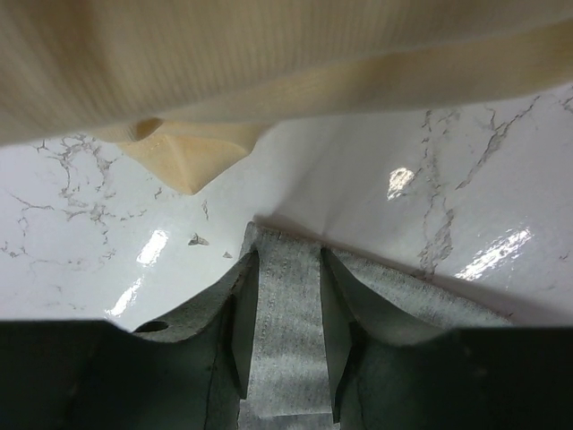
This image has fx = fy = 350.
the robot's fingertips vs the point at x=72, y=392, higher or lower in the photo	higher
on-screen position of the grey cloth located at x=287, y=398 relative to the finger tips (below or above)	below
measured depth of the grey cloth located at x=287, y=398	19.2 cm
